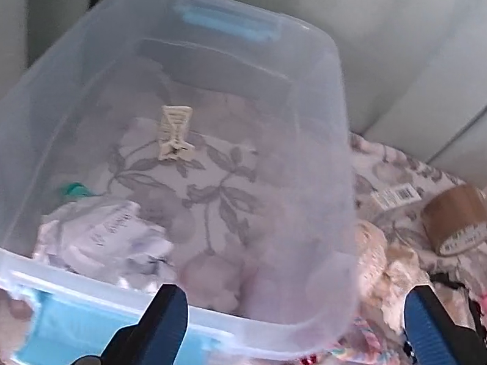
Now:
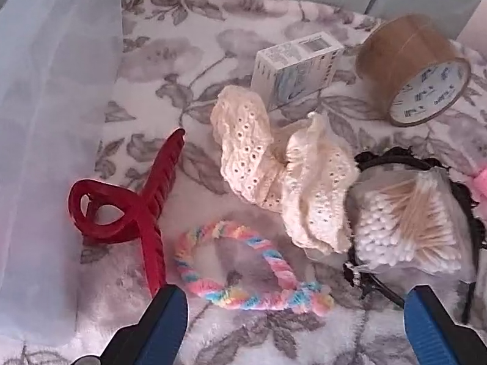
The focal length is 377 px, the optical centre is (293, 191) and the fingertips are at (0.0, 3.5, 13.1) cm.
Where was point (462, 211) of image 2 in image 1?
[473, 319]
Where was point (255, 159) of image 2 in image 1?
[378, 272]
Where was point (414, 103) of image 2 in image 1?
[452, 241]
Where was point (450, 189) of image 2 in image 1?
[468, 304]
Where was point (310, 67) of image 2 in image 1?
[399, 209]
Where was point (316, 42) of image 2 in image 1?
[405, 192]
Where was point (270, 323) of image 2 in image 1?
out of view
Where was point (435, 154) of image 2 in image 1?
[460, 279]
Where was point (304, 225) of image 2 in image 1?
[397, 316]
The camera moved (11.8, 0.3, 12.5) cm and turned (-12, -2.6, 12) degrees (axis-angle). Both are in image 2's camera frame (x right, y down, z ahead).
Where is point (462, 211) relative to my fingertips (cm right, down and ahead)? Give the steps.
In image 1: (473, 319)
Lens distortion: too large to triangulate
Depth by eye ≈ 26.8 cm
Right of the camera ≈ 12.9 cm
Down from the camera ≈ 1.5 cm
Offset = (right, down, depth) − fingertips = (12.9, 1.5, 26.8) − (0.0, 3.5, 13.1) = (12.9, -2.0, 13.7) cm
Between the fingers? no
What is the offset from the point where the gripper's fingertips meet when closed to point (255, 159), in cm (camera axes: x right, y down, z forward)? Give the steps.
In image 1: (378, 272)
Lens distortion: small
Without the rotation = (378, 272) rotated by (12, 2.6, -12) degrees = (401, 172)
Parallax in x = 401 − 255 = 146 px
Pixels from centre = 401 − 293 = 108 px
Depth = (focal length × move right − pixels from centre × move ahead) / parallax = (377 × 11.8 − 108 × 12.5) / 146 = (4448.6 − 1350) / 146 = 3098.6 / 146 = 21.2 cm
Right of the camera = (x − centre x) × depth / focal length = (255 − 293) × 21.2 / 377 = -2.1 cm
Down from the camera = (y − centre y) × depth / focal length = (159 − 191) × 21.2 / 377 = -1.8 cm
Offset = (right, down, depth) − fingertips = (-2.1, -1.8, 21.2) − (0.0, 3.5, 13.1) = (-2.1, -5.3, 8.1) cm
Between the fingers? no
